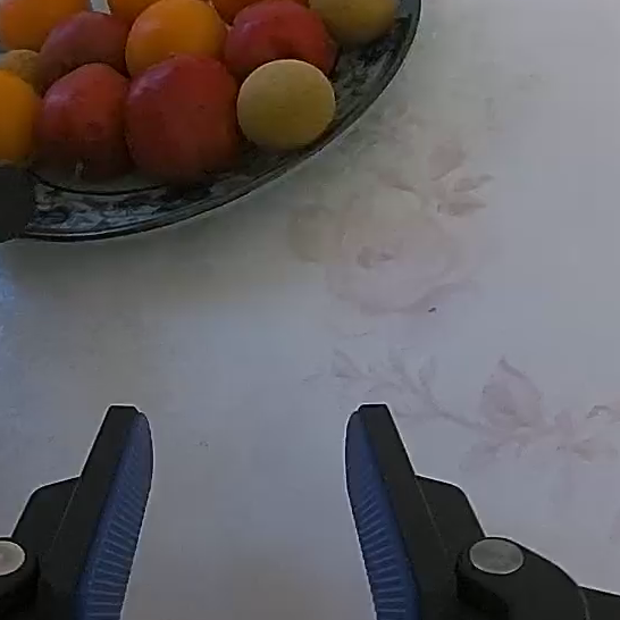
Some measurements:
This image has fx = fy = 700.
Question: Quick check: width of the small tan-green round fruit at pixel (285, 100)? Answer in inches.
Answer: Approx. 1.0 inches.

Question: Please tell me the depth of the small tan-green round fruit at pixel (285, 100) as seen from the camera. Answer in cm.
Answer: Approx. 16.6 centimetres.

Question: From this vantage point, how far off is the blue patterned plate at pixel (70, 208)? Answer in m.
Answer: Approx. 0.196 metres.

